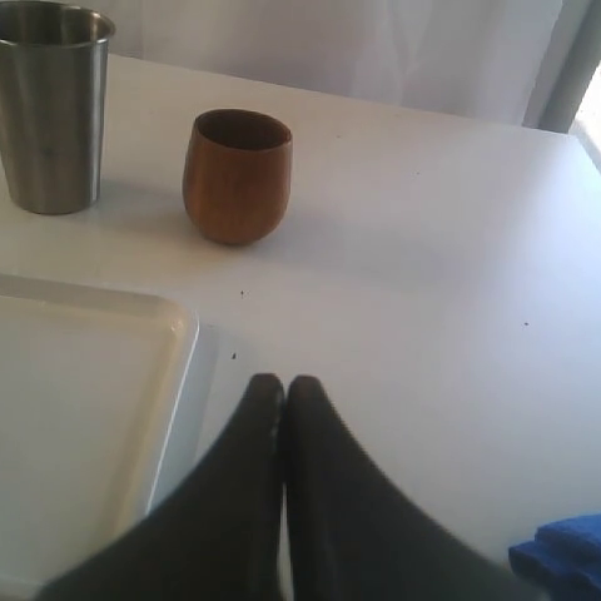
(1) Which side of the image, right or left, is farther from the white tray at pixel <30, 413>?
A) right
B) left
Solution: A
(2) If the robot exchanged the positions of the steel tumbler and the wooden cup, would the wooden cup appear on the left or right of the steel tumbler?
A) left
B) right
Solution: A
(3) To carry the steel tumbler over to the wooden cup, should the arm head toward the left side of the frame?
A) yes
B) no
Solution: B
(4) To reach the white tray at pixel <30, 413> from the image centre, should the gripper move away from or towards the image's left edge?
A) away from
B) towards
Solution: B
